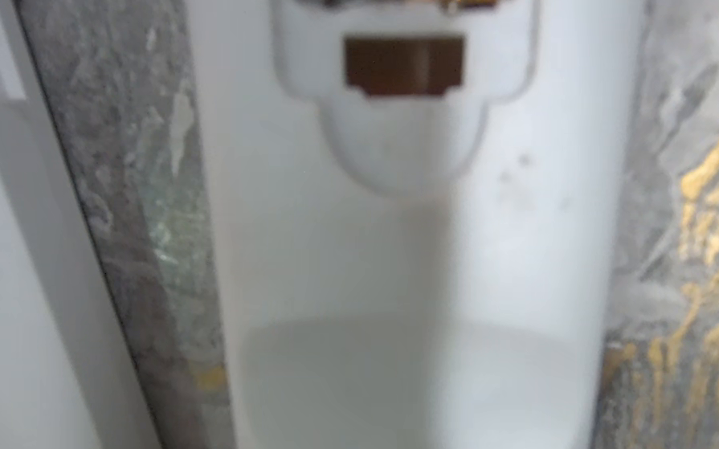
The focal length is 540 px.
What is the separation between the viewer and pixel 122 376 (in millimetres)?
96

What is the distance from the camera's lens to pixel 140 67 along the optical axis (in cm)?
8.7

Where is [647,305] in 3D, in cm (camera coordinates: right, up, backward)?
(4.3, -1.1, -7.5)

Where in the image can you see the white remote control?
(411,303)

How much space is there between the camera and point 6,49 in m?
0.085

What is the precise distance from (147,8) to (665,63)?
72 mm

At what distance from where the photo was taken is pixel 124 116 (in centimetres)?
9.0

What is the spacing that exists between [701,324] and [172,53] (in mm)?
86

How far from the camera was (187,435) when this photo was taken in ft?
0.337

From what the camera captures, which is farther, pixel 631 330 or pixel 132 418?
pixel 132 418

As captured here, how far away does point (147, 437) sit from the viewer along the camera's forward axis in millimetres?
99

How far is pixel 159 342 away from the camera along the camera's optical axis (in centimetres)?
9.9

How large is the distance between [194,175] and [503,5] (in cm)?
5.3

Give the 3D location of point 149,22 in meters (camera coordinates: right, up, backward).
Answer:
(-0.030, 0.027, -0.085)

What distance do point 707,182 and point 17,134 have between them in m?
0.097

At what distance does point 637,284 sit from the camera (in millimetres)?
75
